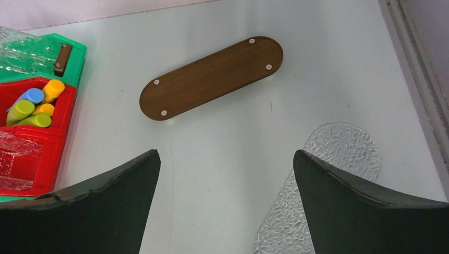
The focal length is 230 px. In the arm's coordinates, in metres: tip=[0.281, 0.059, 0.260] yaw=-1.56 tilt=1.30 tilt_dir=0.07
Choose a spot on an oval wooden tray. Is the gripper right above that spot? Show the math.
Oval wooden tray: pixel (248, 61)
Spot straight below the gripper: (260, 198)
Gap right in the image ≈ -0.005 m
Gap up in the image ≈ 0.259 m
Image right, in the arm's axes = (cos(yaw), sin(yaw)) = (cos(-1.56), sin(-1.56)) = (0.011, -1.000)
Image up, in the arm's axes = (-sin(yaw), cos(yaw)) = (1.000, 0.011)
Move = gap right * image right + gap up * image up = -0.005 * (0.011, -1.000) + 0.259 * (1.000, 0.011) = (0.259, 0.008) m
New position = tip + move = (0.281, 0.059) + (0.259, 0.008) = (0.540, 0.067) m
Distance to move = sqrt(0.259^2 + 0.008^2) = 0.259 m
Lined up (within 0.02 m)? 0.259 >= 0.02, so no
